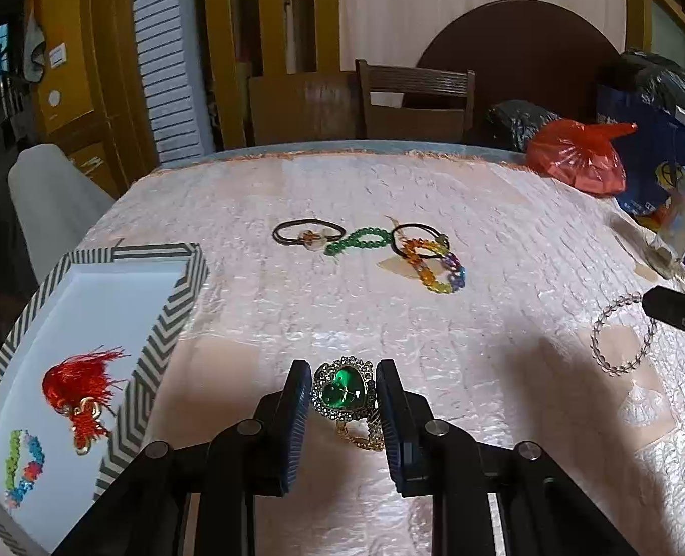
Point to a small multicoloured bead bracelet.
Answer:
(23,465)

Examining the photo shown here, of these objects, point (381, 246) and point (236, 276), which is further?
point (381, 246)

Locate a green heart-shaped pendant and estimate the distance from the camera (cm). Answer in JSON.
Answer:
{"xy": [343, 390], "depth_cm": 11.6}

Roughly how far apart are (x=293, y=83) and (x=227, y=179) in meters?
0.579

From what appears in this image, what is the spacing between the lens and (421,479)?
0.062m

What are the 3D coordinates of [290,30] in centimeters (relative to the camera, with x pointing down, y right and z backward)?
(-82.8, -17.4, -77.6)

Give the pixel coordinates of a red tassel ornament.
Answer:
(79, 395)

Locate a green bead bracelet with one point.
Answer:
(357,241)

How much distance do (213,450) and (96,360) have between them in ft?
0.785

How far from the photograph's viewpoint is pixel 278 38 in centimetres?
74.8

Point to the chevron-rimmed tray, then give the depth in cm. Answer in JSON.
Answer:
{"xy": [164, 313], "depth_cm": 21.0}

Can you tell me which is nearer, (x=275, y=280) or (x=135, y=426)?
(x=135, y=426)

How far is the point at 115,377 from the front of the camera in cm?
19.8

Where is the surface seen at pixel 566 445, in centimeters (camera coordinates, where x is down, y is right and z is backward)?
(11.8, 16.1, -15.3)

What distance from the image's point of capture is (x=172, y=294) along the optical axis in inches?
8.75

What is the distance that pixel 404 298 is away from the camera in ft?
0.874

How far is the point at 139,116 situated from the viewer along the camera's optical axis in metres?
0.819

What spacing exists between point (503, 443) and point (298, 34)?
1.152 metres

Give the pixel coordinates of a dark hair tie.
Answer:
(307,233)

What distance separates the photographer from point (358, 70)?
0.752 meters

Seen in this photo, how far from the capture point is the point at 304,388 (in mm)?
103

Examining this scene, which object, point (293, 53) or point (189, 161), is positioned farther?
point (293, 53)

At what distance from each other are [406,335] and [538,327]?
12.6 centimetres
